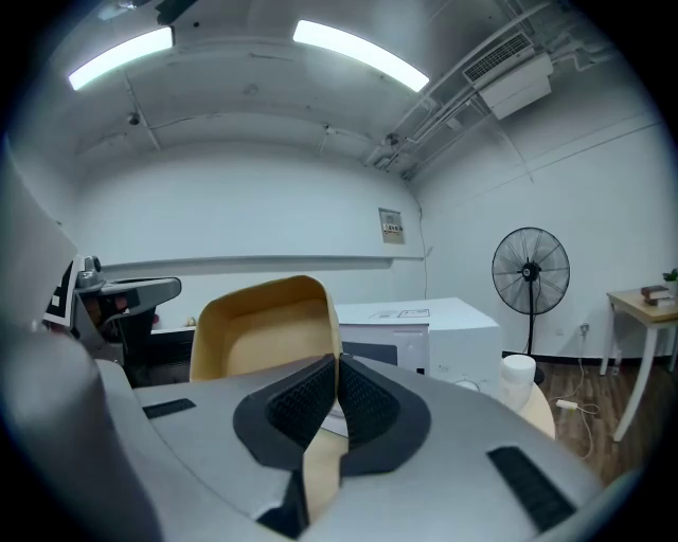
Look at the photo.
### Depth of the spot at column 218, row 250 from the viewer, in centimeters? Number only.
141.0

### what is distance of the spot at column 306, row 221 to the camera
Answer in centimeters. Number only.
183.5

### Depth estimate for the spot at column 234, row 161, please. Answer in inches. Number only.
60.5

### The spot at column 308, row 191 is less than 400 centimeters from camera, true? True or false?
true

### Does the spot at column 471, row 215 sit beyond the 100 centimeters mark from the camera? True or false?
true

